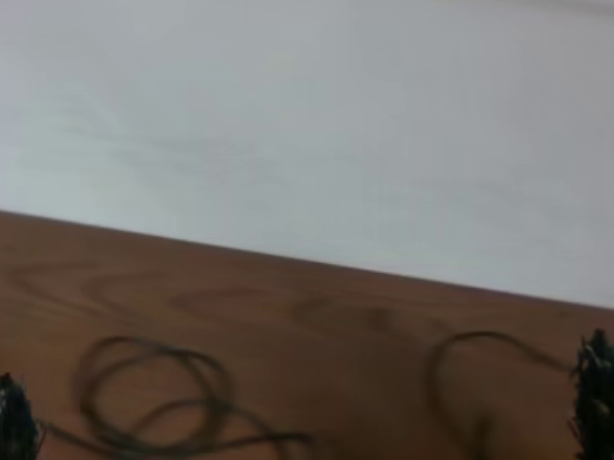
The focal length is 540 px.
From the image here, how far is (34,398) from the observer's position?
505 millimetres

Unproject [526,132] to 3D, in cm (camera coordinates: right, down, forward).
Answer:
(22.8, -10.1, 56.8)

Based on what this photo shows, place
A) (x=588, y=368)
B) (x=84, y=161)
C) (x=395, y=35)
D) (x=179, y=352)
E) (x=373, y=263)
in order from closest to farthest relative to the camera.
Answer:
(x=588, y=368), (x=395, y=35), (x=179, y=352), (x=84, y=161), (x=373, y=263)

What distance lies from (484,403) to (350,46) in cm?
39.2

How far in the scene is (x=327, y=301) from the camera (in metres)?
0.659

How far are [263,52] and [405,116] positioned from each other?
0.161m

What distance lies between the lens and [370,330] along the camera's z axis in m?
0.633

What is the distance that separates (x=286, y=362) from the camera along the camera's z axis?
0.582 m

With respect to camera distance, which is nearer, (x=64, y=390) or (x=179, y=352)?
(x=64, y=390)

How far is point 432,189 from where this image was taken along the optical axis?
62.3 cm

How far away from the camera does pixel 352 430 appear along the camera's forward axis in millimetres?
530

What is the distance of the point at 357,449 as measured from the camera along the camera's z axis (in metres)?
0.515

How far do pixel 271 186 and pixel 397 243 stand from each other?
17.1cm

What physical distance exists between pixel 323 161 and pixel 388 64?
0.430 ft

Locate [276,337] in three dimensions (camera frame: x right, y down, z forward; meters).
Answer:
(-0.034, 0.119, 0.606)

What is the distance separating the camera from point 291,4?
1.655 ft

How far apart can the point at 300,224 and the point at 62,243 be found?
29.8 centimetres

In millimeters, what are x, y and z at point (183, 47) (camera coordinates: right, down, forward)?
(-125, -185, 540)

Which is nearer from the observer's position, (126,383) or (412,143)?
(126,383)

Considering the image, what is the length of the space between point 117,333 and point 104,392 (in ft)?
0.235

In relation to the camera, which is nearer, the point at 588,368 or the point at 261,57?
the point at 588,368

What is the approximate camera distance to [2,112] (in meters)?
0.606

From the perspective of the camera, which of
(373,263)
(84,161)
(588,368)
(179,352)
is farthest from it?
(373,263)
